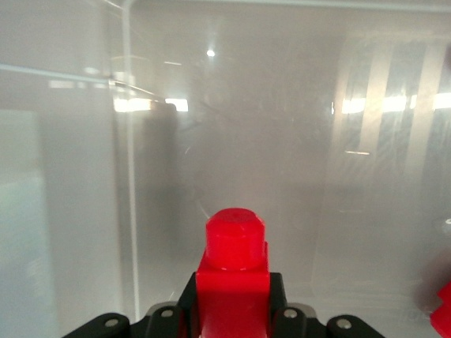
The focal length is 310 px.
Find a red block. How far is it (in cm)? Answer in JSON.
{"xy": [234, 283], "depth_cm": 13.3}
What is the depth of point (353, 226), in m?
0.24
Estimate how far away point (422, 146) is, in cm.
22.4
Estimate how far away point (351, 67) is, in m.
0.21
